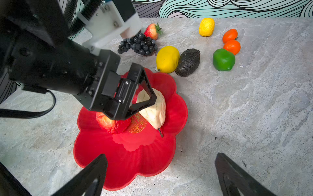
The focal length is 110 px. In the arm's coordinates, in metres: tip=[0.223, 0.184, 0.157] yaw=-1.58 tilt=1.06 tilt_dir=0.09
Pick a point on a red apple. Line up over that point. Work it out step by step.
Red apple: at (111, 125)
Spot straight below the gripper: (172, 168)
Offset right in the picture ≈ -0.117 m
Offset up in the picture ≈ 0.069 m
Picture right, in the arm's axes = (cos(yaw), sin(yaw)) = (cos(-1.58), sin(-1.58)) = (-0.009, -1.000)
Picture up, in the arm's axes = (-sin(yaw), cos(yaw)) = (1.000, -0.009)
Move = offset right × picture right + offset up × picture up = -0.117 × (-0.009, -1.000) + 0.069 × (1.000, -0.009) = (0.070, 0.116) m
Goal = tip + move = (0.223, 0.184) + (0.070, 0.116) = (0.293, 0.300) m
Distance to move = √(0.070² + 0.116²) = 0.135 m
Lined up already (within 0.02 m)? 0.135 ≥ 0.02, so no
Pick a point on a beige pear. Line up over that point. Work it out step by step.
Beige pear: at (155, 110)
Spot straight below the gripper: (172, 168)
Offset right in the picture ≈ -0.025 m
Offset up in the picture ≈ 0.093 m
Picture right, in the arm's axes = (cos(yaw), sin(yaw)) = (cos(-1.58), sin(-1.58)) = (-0.009, -1.000)
Picture up, in the arm's axes = (-sin(yaw), cos(yaw)) = (1.000, -0.009)
Move = offset right × picture right + offset up × picture up = -0.025 × (-0.009, -1.000) + 0.093 × (1.000, -0.009) = (0.093, 0.024) m
Goal = tip + move = (0.223, 0.184) + (0.093, 0.024) = (0.316, 0.208) m
Distance to move = √(0.093² + 0.024²) = 0.096 m
Lined up already (within 0.02 m)? 0.096 ≥ 0.02, so no
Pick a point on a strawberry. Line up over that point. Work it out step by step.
Strawberry: at (152, 31)
Spot straight below the gripper: (172, 168)
Offset right in the picture ≈ -0.046 m
Offset up in the picture ≈ 0.409 m
Picture right, in the arm's axes = (cos(yaw), sin(yaw)) = (cos(-1.58), sin(-1.58)) = (-0.009, -1.000)
Picture up, in the arm's axes = (-sin(yaw), cos(yaw)) = (1.000, -0.009)
Move = offset right × picture right + offset up × picture up = -0.046 × (-0.009, -1.000) + 0.409 × (1.000, -0.009) = (0.409, 0.042) m
Goal = tip + move = (0.223, 0.184) + (0.409, 0.042) = (0.632, 0.226) m
Distance to move = √(0.409² + 0.042²) = 0.411 m
Lined up already (within 0.02 m)? 0.411 ≥ 0.02, so no
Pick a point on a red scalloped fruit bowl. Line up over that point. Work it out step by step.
Red scalloped fruit bowl: at (135, 161)
Spot straight below the gripper: (172, 168)
Offset right in the picture ≈ -0.075 m
Offset up in the picture ≈ 0.011 m
Picture right, in the arm's axes = (cos(yaw), sin(yaw)) = (cos(-1.58), sin(-1.58)) = (-0.009, -1.000)
Picture up, in the arm's axes = (-sin(yaw), cos(yaw)) = (1.000, -0.009)
Move = offset right × picture right + offset up × picture up = -0.075 × (-0.009, -1.000) + 0.011 × (1.000, -0.009) = (0.012, 0.075) m
Goal = tip + move = (0.223, 0.184) + (0.012, 0.075) = (0.235, 0.259) m
Distance to move = √(0.012² + 0.075²) = 0.076 m
Lined up already (within 0.02 m)? 0.076 ≥ 0.02, so no
